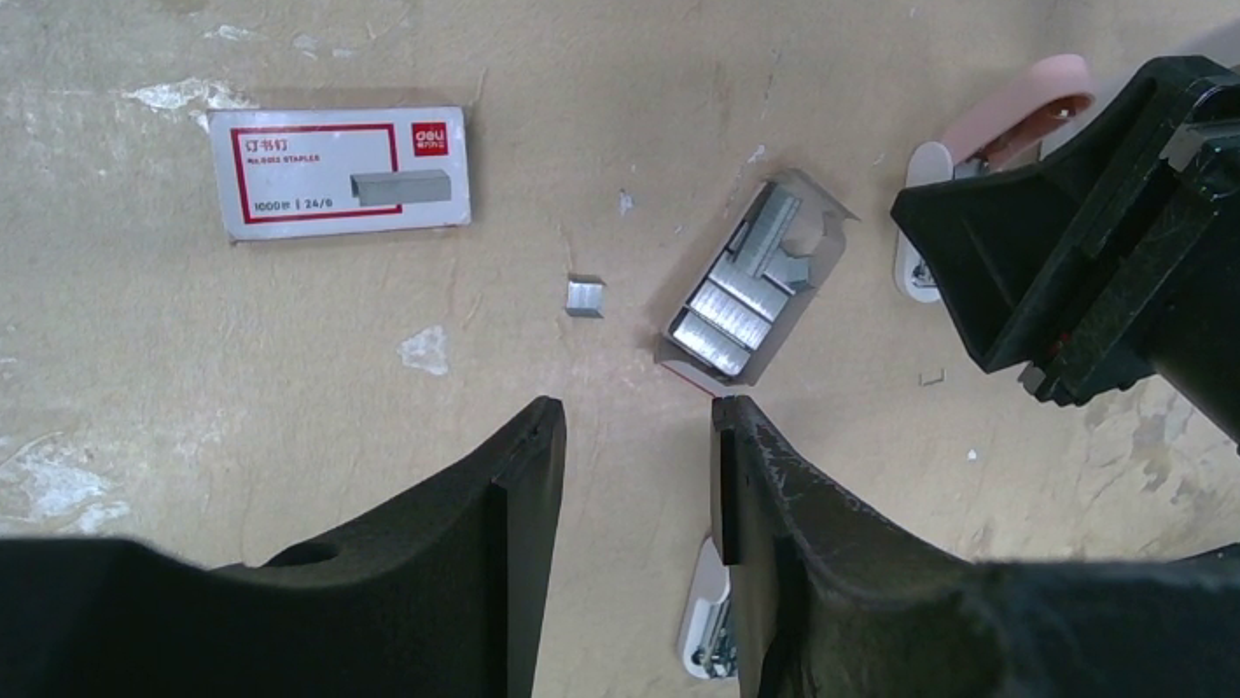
width of the red-and-white box @ (343, 172) in scene: 0.035 m
the red-and-white box @ (343, 172) z-depth: 0.219 m
